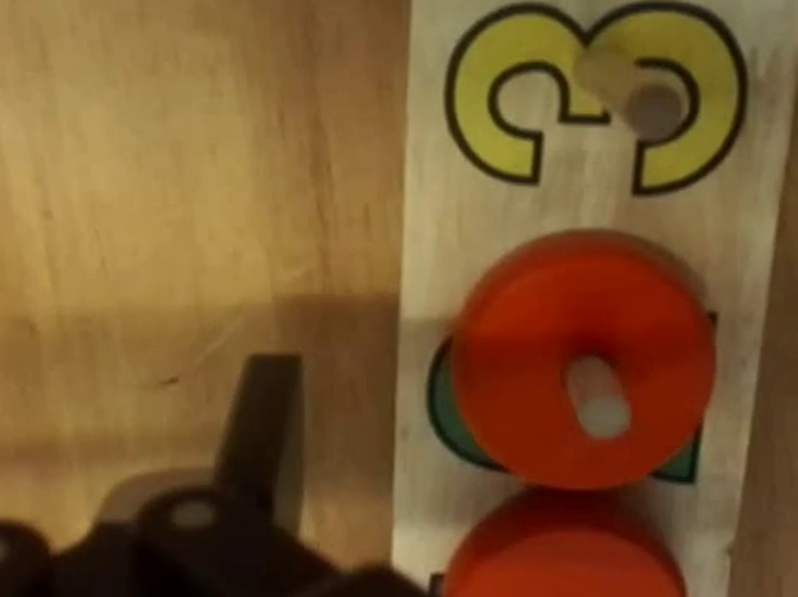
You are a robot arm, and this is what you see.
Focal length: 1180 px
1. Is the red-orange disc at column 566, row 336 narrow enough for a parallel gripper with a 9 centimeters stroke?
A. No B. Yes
B
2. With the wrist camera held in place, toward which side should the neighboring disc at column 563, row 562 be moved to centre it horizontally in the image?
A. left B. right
A
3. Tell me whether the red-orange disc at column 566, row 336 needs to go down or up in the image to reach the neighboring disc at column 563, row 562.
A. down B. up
A
